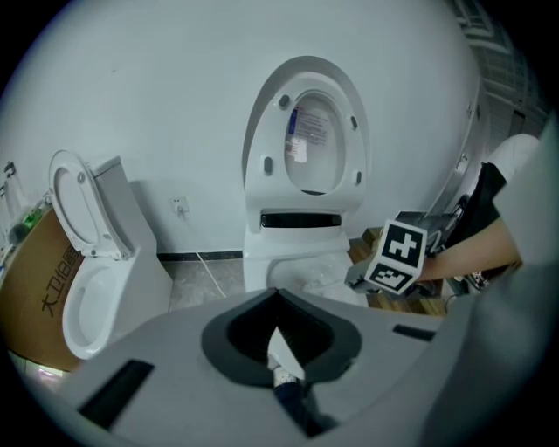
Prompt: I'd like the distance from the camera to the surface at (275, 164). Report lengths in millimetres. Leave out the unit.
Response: 315

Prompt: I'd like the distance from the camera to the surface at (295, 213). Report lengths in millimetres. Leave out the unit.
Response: 432

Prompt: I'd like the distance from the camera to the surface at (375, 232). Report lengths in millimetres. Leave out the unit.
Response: 976

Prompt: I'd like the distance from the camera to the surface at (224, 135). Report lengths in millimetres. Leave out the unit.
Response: 394

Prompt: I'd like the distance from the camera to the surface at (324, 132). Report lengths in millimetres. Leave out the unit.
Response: 370

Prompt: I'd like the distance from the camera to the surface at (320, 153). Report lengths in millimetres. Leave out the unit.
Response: 402

